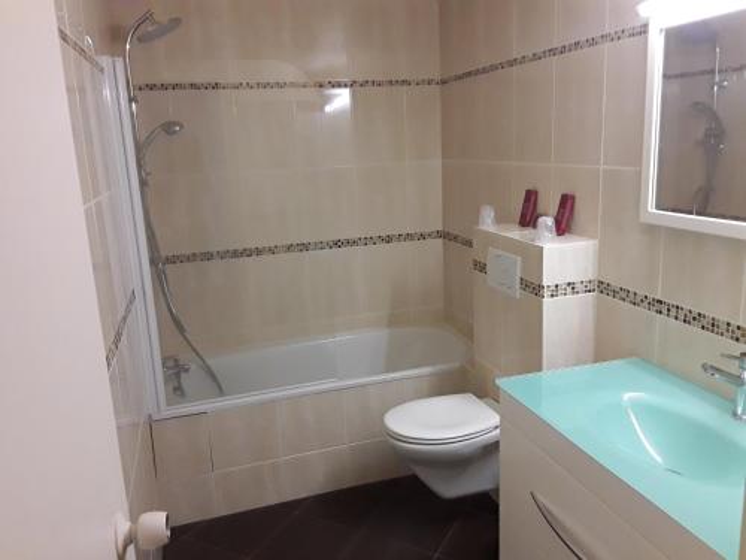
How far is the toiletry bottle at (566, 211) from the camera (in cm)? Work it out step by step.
Endpoints: (567, 192), (560, 235)
True span ≈ 15.4 cm
Apparent span = √((567 − 560)² + (235 − 192)²) = 44 px
Focal length ≈ 610 px
Depth = focal length × true span / apparent span = 610 × 15.4 / 44 = 213.5 cm
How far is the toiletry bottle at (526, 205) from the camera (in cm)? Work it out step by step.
Endpoints: (533, 188), (526, 227)
True span ≈ 15.6 cm
Apparent span = √((533 − 526)² + (227 − 188)²) = 40 px
Depth = focal length × true span / apparent span = 610 × 15.6 / 40 = 237.9 cm
